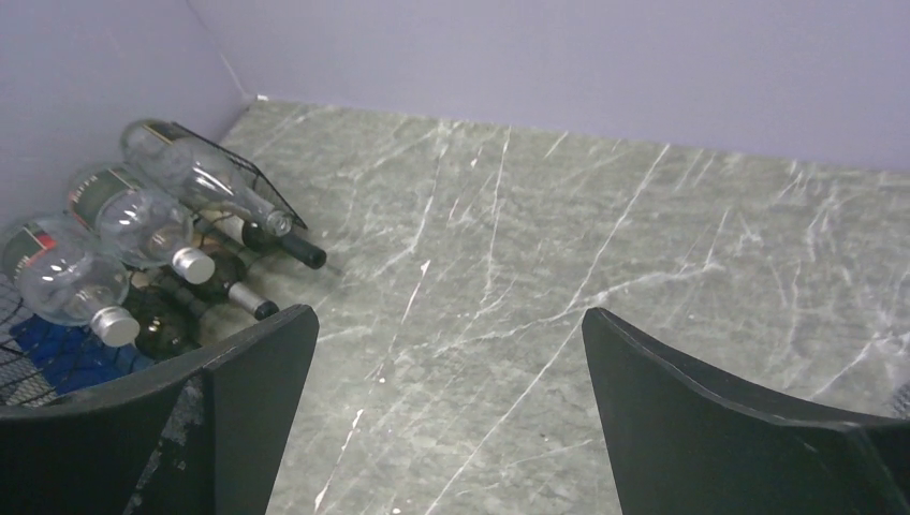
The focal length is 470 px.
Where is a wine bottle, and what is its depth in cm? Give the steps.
Location: (191, 168)
Edge pixels: (190, 205), (224, 154)
Size in the image = √((224 − 190)² + (205 − 154)²) = 61 px
Real size ≈ 7.8 cm
Depth = focal length × real size / size in the image = 470 × 7.8 / 61 = 60.1 cm
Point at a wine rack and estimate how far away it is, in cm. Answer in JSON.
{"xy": [29, 364], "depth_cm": 59.6}
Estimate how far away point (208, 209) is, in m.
0.592
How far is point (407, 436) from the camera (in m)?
0.519
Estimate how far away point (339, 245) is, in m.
0.690
